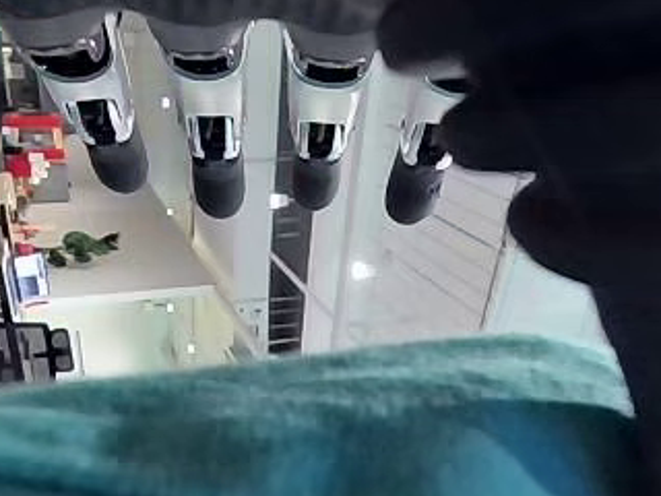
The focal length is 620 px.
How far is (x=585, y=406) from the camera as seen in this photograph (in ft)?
0.260

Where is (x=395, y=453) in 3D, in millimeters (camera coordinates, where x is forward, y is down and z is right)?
(77, 26, 8)

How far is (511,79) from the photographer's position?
0.065 m

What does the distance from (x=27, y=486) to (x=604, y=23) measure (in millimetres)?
73

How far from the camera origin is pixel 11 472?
2.60 inches

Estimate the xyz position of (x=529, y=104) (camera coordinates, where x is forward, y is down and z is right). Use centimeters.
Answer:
(6.5, -1.4, 2.0)

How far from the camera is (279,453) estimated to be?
7.4 cm

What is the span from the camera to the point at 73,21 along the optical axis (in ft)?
0.342

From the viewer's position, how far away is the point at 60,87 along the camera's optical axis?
5.87 inches

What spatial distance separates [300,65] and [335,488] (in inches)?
4.09

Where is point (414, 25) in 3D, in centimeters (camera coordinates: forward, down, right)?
(6.8, -2.3, 0.9)

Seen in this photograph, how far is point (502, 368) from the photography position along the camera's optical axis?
0.087 m

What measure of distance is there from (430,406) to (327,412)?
0.54 inches

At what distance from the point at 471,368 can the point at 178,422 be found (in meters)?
0.041

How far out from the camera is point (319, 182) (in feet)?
0.687

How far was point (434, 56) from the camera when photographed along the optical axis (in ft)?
0.227
